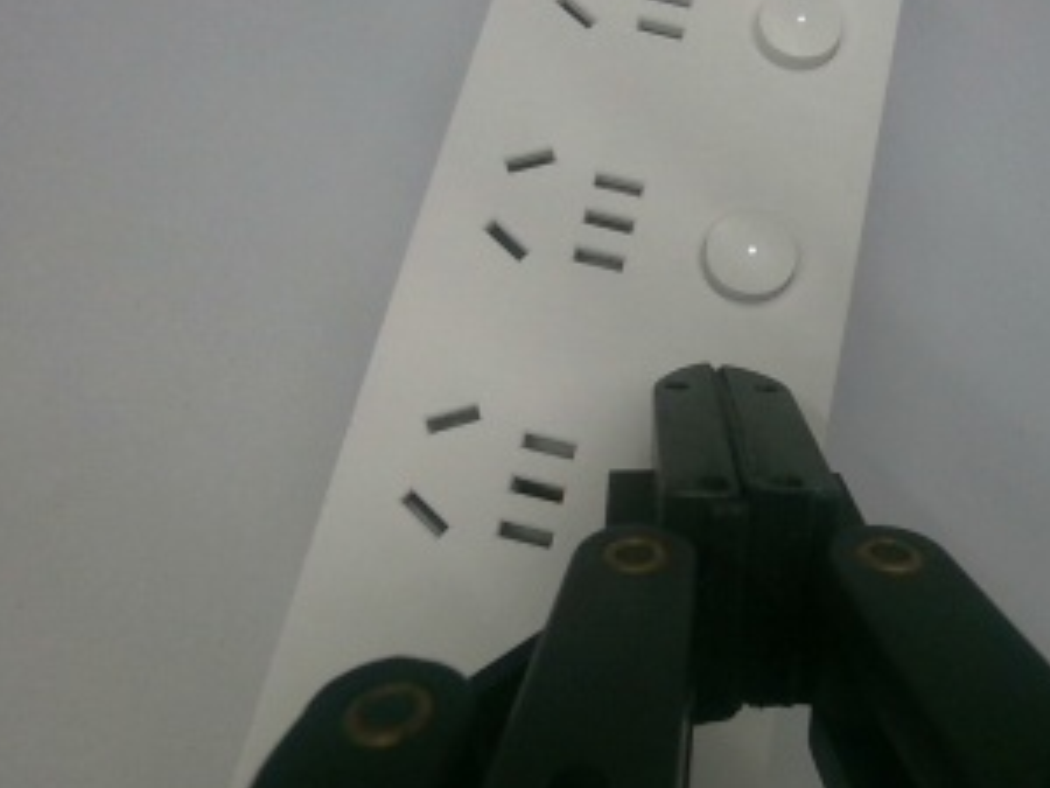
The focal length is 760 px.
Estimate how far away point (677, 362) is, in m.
0.12
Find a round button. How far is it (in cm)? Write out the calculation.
Location: (796, 29)
Endpoints: (757, 28), (841, 28)
Span in the image = 841 - 757 = 84 px
Physical span ≈ 1.5 cm
Depth = focal length · physical span / span in the image = 760 · 1.5 / 84 = 13.6 cm
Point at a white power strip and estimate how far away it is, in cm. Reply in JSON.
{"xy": [638, 236], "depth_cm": 12.1}
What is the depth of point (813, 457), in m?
0.08
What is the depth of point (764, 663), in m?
0.08
